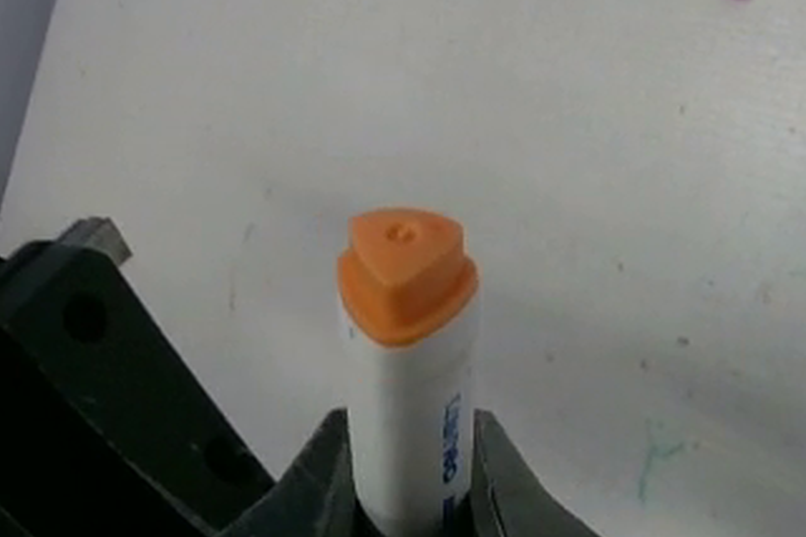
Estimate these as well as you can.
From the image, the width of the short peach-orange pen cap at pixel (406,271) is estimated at 1.3 centimeters.
